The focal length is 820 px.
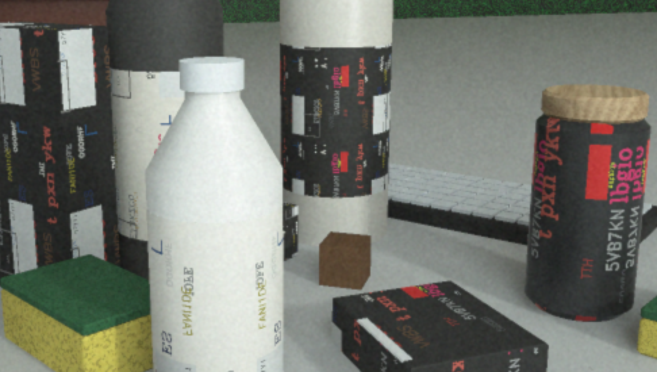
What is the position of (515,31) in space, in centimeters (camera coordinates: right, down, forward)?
(63.9, -52.8, 284.8)

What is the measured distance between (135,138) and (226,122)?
6.46 inches

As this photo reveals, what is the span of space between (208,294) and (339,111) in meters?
0.28

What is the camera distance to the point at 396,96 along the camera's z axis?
1.41m

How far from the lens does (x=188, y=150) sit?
14.39 inches

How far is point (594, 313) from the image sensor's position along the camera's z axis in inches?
20.10

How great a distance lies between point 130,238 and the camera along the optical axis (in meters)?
0.54

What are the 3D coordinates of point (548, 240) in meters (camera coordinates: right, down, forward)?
(0.134, 0.033, 0.513)

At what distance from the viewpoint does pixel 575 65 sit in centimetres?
186.3

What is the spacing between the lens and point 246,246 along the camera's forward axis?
373 millimetres

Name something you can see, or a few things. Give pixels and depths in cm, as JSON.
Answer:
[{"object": "box", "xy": [438, 349], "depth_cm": 41.3}, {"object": "jar", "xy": [587, 200], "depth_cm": 49.4}, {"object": "bottle", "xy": [216, 250], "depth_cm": 36.8}]

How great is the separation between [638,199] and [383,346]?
0.19 meters

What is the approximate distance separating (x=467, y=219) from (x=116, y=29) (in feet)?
1.07

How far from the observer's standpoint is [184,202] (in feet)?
1.19

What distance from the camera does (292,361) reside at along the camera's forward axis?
459 mm
